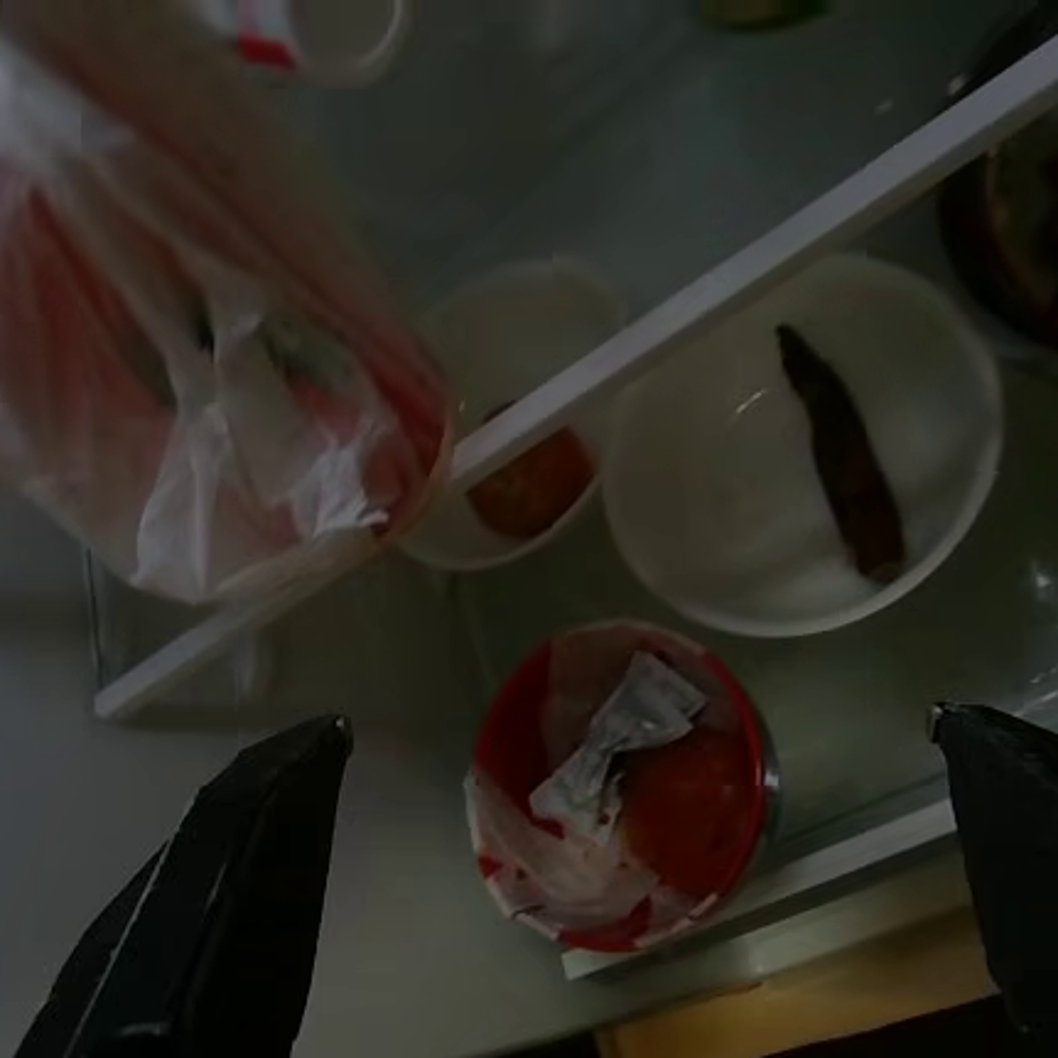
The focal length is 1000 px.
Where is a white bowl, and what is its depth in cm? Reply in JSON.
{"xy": [799, 455], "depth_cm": 42.0}
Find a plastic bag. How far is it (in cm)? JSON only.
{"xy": [114, 317], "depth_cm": 20.6}
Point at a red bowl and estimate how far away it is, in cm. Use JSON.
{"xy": [627, 781], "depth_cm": 40.7}
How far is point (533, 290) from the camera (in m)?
0.47
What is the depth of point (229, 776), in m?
0.09
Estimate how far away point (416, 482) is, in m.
0.23
